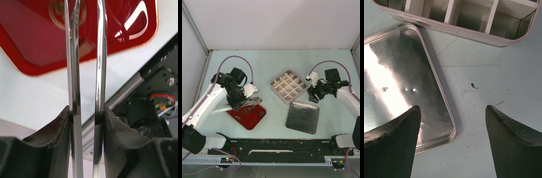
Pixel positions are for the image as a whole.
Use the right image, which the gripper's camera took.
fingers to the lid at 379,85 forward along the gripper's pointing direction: 7.8 cm
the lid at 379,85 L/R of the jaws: Left
